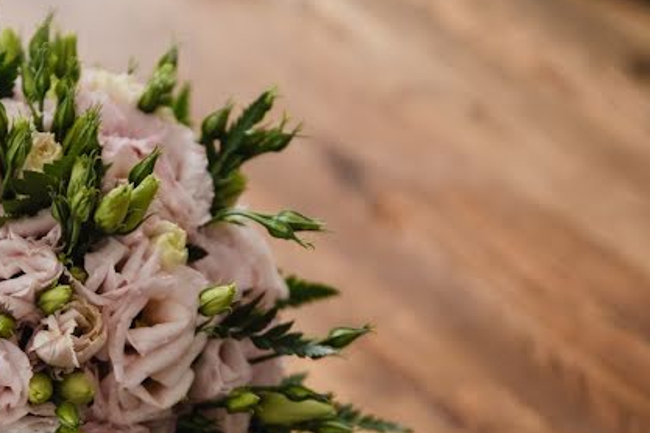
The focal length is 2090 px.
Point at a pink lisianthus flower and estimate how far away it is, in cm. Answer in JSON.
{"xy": [151, 343], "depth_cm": 74.0}
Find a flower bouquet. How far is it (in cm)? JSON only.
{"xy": [35, 344], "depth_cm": 74.1}
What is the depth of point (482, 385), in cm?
107.6
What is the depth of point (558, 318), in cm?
111.8
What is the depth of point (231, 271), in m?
0.782
